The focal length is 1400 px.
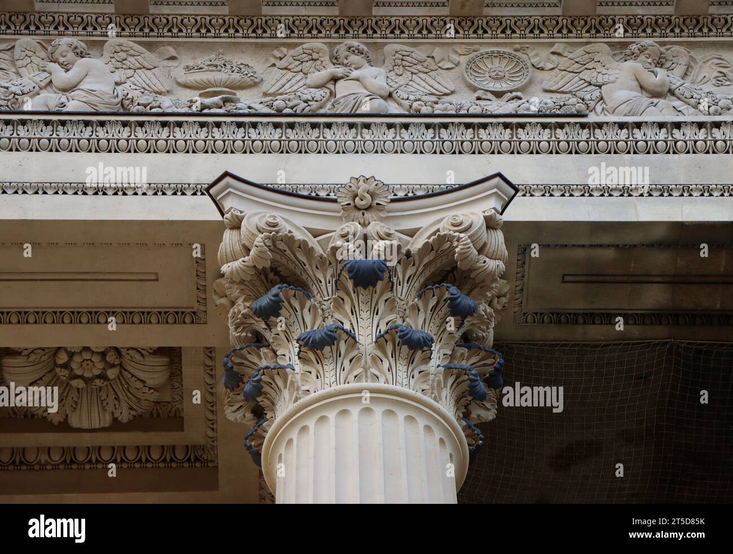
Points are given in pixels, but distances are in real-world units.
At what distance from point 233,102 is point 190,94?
56cm

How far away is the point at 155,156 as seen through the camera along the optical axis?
46.6 ft

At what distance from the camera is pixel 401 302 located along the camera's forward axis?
496 inches

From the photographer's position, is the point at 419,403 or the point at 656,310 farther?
the point at 656,310

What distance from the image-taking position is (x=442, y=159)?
46.9 feet

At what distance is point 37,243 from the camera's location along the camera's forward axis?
1377 centimetres

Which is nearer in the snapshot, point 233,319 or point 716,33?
point 233,319

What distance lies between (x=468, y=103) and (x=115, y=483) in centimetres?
590

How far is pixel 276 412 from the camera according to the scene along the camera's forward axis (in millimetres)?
12312

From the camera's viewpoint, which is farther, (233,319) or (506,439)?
(506,439)

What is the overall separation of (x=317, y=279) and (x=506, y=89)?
393 centimetres

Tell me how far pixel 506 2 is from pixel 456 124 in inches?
93.1

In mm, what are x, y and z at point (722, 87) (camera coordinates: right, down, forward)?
(3965, -2116, 15578)

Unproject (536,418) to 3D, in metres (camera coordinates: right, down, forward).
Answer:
(1.88, 1.57, 15.51)

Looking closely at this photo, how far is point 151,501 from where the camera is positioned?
16.0m

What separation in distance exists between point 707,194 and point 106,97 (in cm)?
639

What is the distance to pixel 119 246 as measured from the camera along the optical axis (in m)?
13.8

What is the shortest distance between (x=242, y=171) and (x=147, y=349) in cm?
227

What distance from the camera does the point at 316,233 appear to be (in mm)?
13125

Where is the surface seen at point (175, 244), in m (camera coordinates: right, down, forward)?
(-1.88, -0.32, 13.78)

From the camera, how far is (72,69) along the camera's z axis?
15.4 meters
